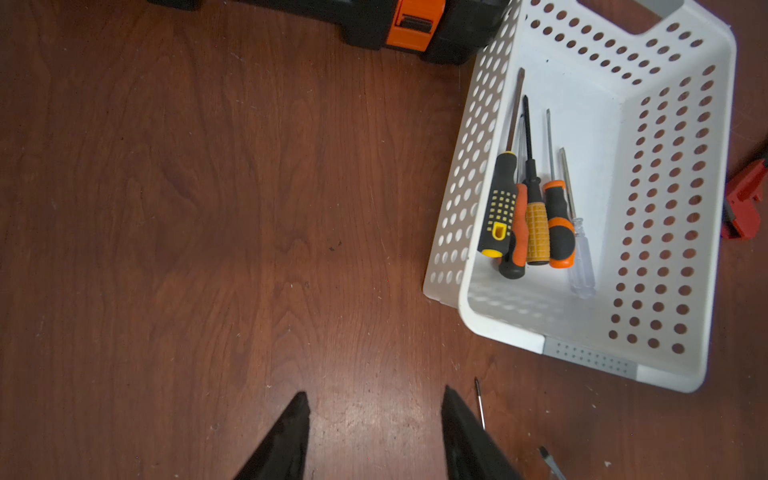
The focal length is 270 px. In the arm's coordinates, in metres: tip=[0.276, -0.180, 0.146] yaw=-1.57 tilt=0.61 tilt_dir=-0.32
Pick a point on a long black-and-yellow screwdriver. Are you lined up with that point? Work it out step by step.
Long black-and-yellow screwdriver: at (537, 211)
Where the gripper would land, going straight down: (339, 330)
Error right in the image ≈ 0.181 m
Error up in the image ≈ 0.098 m
Image right, in the arm's axes = (cos(yaw), sin(yaw)) = (cos(-1.57), sin(-1.57)) = (0.001, -1.000)
Image up, in the arm's axes = (-sin(yaw), cos(yaw)) = (1.000, 0.001)
Move = error right * image right + error up * image up = 0.181 * (0.001, -1.000) + 0.098 * (1.000, 0.001) = (0.098, -0.181) m
New position = tip + move = (0.276, -0.180) + (0.098, -0.181) = (0.374, -0.361) m
Length of the move = sqrt(0.098^2 + (-0.181)^2) = 0.206 m
Lined up (within 0.02 m)? 0.206 >= 0.02, so no
